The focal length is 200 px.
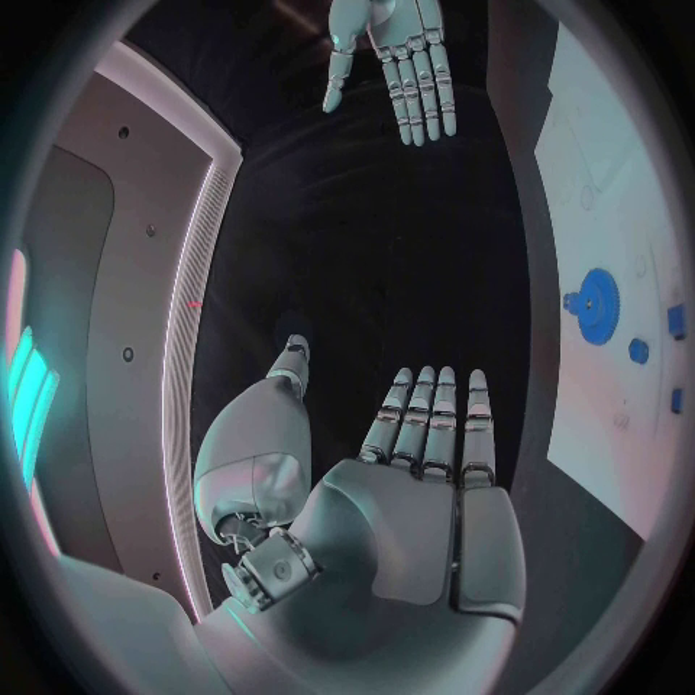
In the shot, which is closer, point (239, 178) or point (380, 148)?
point (380, 148)

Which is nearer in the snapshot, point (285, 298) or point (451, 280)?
point (451, 280)

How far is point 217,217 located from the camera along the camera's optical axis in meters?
1.06

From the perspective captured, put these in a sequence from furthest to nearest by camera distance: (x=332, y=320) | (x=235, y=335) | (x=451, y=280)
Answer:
(x=235, y=335)
(x=332, y=320)
(x=451, y=280)

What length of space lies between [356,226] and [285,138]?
2.697 feet

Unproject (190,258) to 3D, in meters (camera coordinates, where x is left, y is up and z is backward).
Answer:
(1.022, 0.468, -0.969)

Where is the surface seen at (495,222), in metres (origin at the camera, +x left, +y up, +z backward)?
(-0.487, 0.342, -0.503)

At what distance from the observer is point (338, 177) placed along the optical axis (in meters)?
0.75

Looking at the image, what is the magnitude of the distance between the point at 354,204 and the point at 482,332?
60.3 centimetres

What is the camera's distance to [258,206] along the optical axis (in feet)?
3.08

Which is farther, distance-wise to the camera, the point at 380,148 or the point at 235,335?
the point at 235,335

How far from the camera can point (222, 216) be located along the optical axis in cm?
108.3

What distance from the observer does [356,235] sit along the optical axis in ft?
2.29

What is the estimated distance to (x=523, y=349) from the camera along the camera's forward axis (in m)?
0.45

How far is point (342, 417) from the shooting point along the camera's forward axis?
65.6cm

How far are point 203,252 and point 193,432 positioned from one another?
3.168 ft

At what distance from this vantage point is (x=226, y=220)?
106.0 centimetres

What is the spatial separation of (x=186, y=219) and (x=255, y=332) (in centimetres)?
87.8

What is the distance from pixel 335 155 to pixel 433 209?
532 millimetres

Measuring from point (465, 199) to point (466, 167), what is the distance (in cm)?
13.5

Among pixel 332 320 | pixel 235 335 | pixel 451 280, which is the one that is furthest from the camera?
pixel 235 335

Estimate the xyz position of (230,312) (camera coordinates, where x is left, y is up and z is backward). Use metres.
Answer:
(0.639, 0.162, -0.942)

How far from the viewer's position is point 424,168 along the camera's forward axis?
614 millimetres
